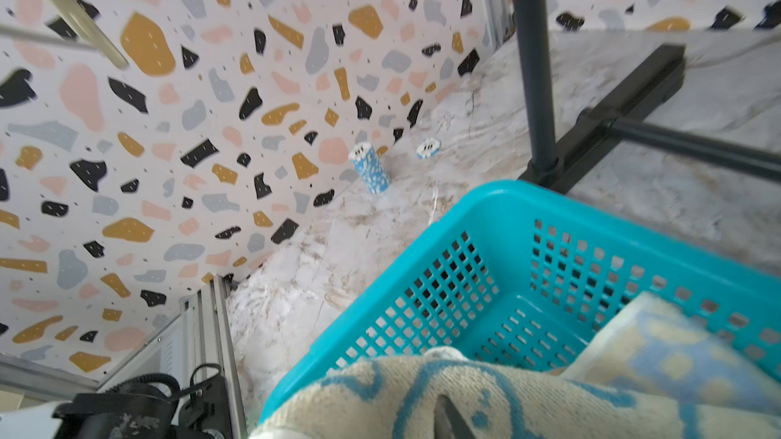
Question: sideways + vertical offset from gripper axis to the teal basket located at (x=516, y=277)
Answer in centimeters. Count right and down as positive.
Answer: 12.6, 6.0

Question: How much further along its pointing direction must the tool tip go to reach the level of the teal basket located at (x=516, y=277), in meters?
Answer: 0.166

